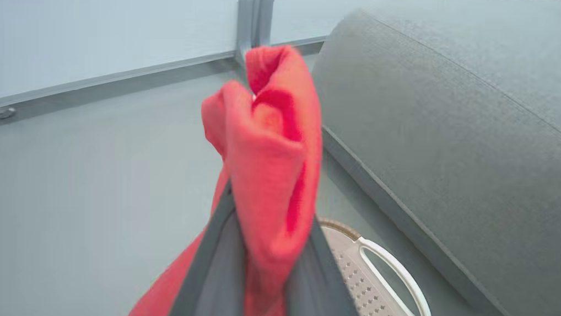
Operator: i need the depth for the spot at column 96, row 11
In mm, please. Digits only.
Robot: 475
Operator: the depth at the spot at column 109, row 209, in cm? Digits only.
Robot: 46.6
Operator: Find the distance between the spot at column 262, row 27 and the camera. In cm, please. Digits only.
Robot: 72.6
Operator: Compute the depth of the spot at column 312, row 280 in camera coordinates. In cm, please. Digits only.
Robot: 6.4
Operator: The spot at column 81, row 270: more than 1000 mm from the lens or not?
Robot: No
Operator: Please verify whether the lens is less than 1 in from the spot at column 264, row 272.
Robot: No
